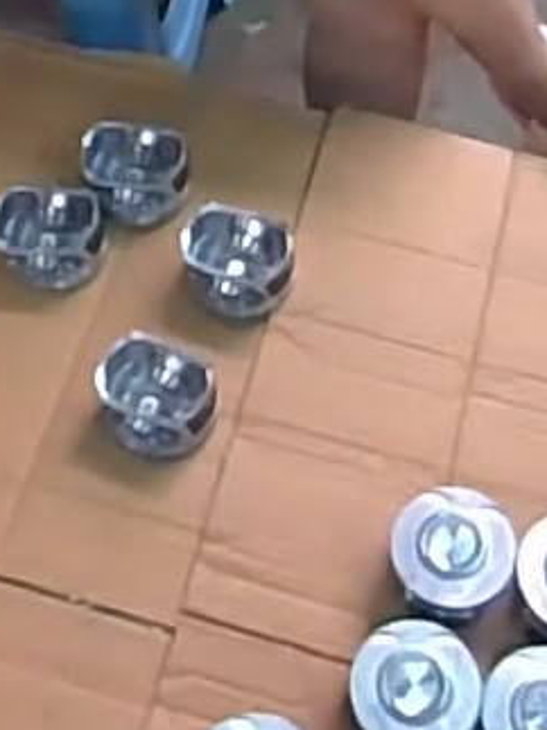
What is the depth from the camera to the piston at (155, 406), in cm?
87.9
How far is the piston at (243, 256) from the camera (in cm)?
90.7
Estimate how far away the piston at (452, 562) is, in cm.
82.3
